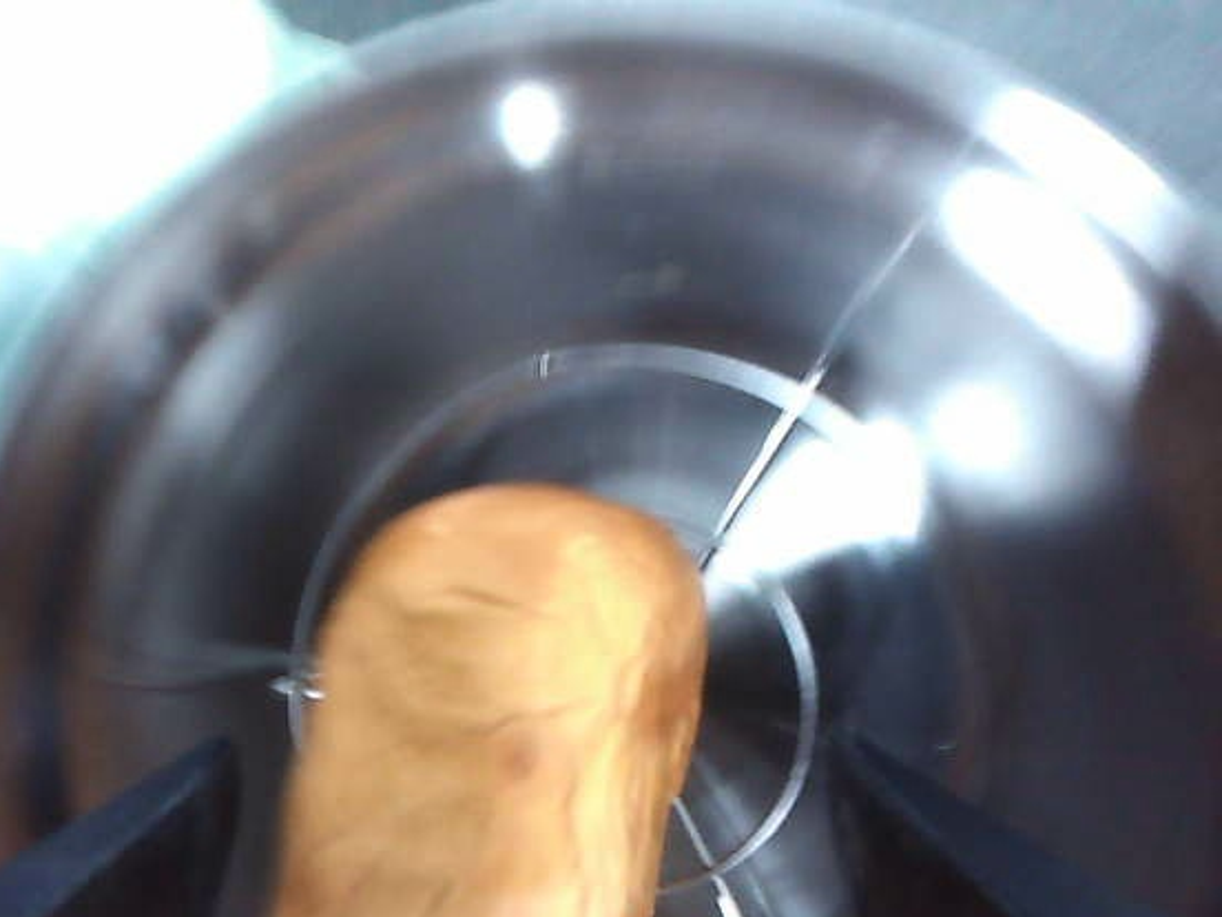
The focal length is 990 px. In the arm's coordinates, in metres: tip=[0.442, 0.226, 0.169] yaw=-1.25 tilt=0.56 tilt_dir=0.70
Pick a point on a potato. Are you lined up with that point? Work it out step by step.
Potato: pixel (494, 776)
Going straight down, the gripper lands at: (539, 767)
Gap right in the picture ≈ -0.003 m
Gap up in the picture ≈ 0.000 m
Picture right, in the arm's axes = (cos(yaw), sin(yaw)) = (cos(-1.25), sin(-1.25)) = (0.315, -0.949)
Picture up, in the arm's axes = (-sin(yaw), cos(yaw)) = (0.949, 0.315)
Move = gap right × picture right + gap up × picture up = -0.003 × (0.315, -0.949) + 0.000 × (0.949, 0.315) = (-0.001, 0.003) m
New position = tip + move = (0.442, 0.226) + (-0.001, 0.003) = (0.441, 0.229) m
Length of the move = √((-0.001)² + 0.003²) = 0.003 m
Lined up (within 0.02 m)? 0.003 < 0.02, so yes
